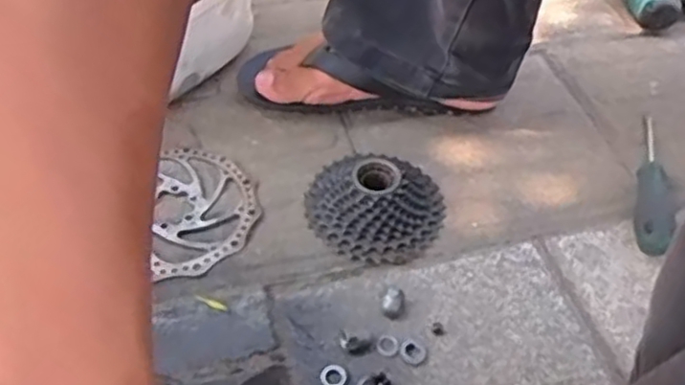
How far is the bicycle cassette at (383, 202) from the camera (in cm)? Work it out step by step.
Edges: (304, 208), (446, 208)
Actual size parallel to the image plane ≈ 12.5 cm
Size in the image = 446 − 304 = 142 px
Focal length ≈ 700 px
Depth = focal length × actual size / size in the image = 700 × 12.5 / 142 = 61.6 cm
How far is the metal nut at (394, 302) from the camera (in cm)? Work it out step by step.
Edges: (392, 286), (392, 319)
Actual size parallel to the image plane ≈ 2.6 cm
Size in the image = 319 − 286 = 33 px
Depth = focal length × actual size / size in the image = 700 × 2.6 / 33 = 55.2 cm
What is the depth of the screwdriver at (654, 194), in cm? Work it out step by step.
Edges: (651, 117), (650, 255)
Actual size parallel to the image plane ≈ 13.0 cm
Size in the image = √((651 − 650)² + (255 − 117)²) = 138 px
Depth = focal length × actual size / size in the image = 700 × 13.0 / 138 = 65.9 cm
